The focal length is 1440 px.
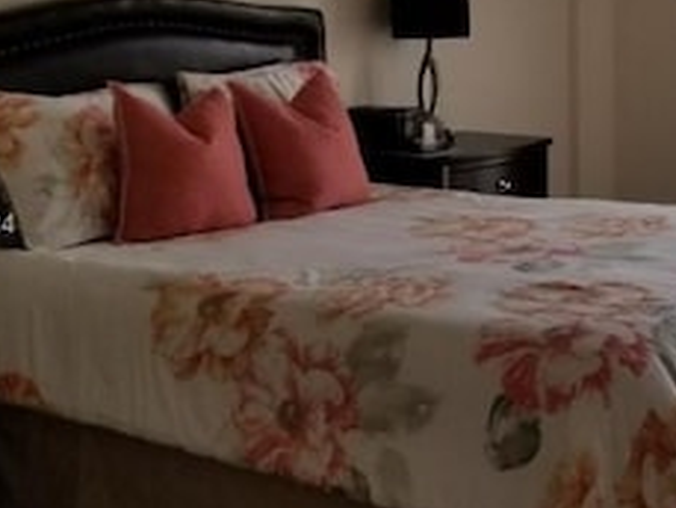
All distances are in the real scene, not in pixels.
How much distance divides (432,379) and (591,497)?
1.34ft

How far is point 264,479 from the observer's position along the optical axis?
3165 millimetres

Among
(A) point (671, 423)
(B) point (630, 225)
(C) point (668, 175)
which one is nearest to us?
(A) point (671, 423)

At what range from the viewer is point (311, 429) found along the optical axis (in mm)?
2970

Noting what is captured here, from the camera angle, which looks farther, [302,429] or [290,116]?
[290,116]

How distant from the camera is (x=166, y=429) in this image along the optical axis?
3238mm

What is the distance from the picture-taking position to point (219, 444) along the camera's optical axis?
314cm

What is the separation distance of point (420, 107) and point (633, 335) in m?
2.85

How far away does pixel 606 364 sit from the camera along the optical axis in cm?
258

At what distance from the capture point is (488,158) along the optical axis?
4899mm

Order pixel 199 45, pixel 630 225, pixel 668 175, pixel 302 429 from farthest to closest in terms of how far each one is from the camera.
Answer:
pixel 668 175, pixel 199 45, pixel 630 225, pixel 302 429

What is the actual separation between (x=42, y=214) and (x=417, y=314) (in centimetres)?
125

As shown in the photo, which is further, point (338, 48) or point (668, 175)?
point (668, 175)

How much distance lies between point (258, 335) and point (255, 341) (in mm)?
14

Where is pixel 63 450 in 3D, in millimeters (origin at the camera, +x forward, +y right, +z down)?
(3602, -643, 467)

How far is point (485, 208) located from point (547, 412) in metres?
1.58

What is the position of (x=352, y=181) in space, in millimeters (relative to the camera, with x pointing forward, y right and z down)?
(4305, 45, -214)

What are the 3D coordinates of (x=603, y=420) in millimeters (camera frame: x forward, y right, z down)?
(2553, 473, 300)

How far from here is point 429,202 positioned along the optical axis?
430 cm

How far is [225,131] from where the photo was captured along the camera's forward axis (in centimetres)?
403

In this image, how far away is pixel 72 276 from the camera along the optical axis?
3.47 meters

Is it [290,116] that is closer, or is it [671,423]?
[671,423]

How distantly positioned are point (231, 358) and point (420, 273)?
1.50 ft
